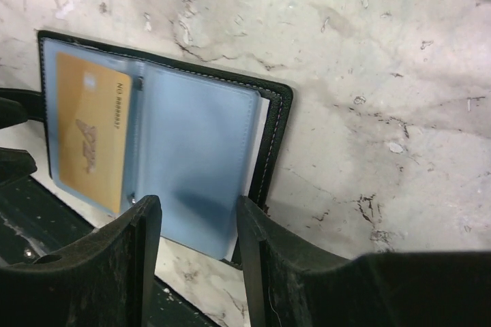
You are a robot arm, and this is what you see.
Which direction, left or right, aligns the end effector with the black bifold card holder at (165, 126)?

left

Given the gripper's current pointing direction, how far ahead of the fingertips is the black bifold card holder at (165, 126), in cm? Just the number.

3.1

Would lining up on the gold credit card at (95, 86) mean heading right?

No.

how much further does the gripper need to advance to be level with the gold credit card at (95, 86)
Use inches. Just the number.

2.1

